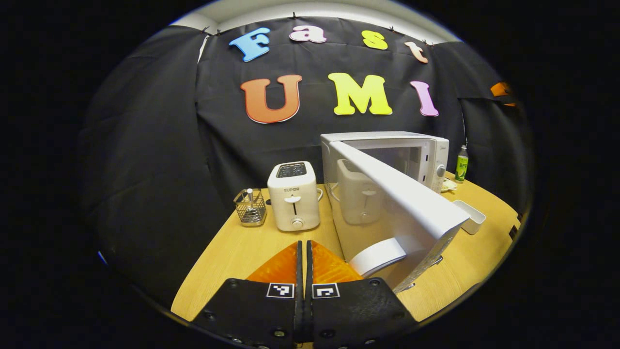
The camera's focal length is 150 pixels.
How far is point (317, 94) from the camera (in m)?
0.665
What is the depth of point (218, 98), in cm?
57.4
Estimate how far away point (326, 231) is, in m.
0.371
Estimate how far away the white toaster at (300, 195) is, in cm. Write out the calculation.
Actual span ~ 10.8 cm
Opposite edges: (270, 199), (317, 193)
Span in the image = sqrt((317 - 270)**2 + (199 - 193)**2) = 47 px
Depth = focal length * actual span / span in the image = 150 * 10.8 / 47 = 34.5 cm
